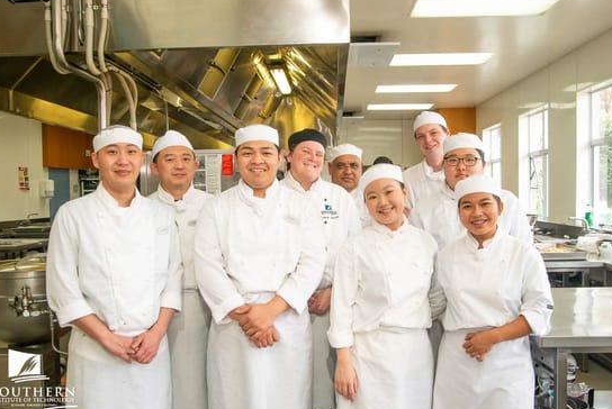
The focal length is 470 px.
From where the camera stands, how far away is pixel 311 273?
1.87 meters

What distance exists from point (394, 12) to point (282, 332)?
3051 mm

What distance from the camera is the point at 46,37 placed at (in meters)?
2.06

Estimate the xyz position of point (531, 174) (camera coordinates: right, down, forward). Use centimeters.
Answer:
(324, -43, 678)

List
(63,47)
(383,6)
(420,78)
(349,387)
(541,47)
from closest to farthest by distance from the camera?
1. (349,387)
2. (63,47)
3. (383,6)
4. (541,47)
5. (420,78)

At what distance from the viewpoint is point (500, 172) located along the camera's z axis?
8083mm

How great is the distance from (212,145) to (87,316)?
3733 mm

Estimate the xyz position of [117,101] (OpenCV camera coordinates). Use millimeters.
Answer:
(-1134, -619, 2846)

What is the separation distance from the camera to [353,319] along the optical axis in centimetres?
175

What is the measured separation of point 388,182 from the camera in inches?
70.7

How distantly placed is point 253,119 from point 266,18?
304 cm

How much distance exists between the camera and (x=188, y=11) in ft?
6.81

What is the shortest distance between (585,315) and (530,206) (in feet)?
18.2

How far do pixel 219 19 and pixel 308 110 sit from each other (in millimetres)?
3852

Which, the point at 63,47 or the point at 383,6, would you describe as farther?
the point at 383,6

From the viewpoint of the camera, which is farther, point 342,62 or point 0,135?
point 0,135

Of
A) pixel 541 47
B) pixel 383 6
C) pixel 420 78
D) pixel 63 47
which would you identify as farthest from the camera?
pixel 420 78

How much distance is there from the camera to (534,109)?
20.7 ft

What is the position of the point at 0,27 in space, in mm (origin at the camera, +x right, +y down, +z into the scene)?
(-1358, -787, 2106)

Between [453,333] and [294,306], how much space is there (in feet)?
1.95

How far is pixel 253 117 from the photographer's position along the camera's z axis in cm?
498

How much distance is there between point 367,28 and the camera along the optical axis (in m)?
4.27
